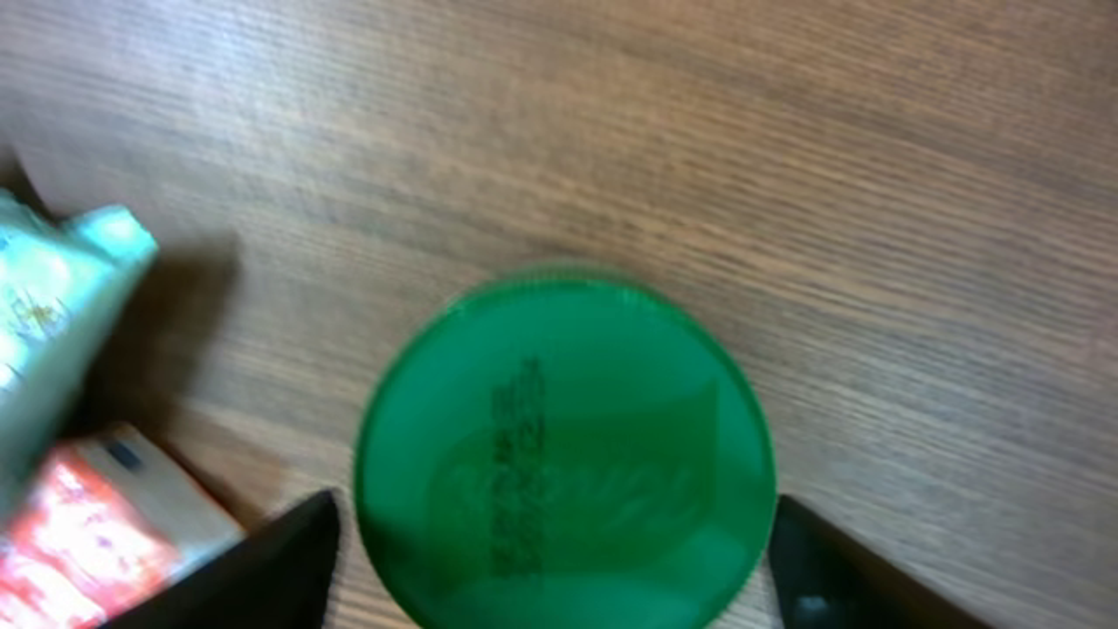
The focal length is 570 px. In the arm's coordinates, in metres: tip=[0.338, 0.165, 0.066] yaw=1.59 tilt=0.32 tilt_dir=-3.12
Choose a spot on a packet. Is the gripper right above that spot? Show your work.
Packet: at (75, 262)
Spot straight below the gripper: (552, 520)
Gap right in the image ≈ -0.118 m
Gap up in the image ≈ 0.042 m
Image right, in the arm's axes = (cos(yaw), sin(yaw)) = (cos(1.59), sin(1.59)) = (-0.019, 1.000)
Image up, in the arm's axes = (-sin(yaw), cos(yaw)) = (-1.000, -0.019)
Move = gap right · image right + gap up · image up = -0.118 · (-0.019, 1.000) + 0.042 · (-1.000, -0.019) = (-0.040, -0.119) m
Goal = tip + move = (0.338, 0.165) + (-0.040, -0.119) = (0.298, 0.046) m
Length of the move = √((-0.040)² + (-0.119)²) = 0.126 m
Lined up (within 0.02 m)? 0.126 ≥ 0.02, so no
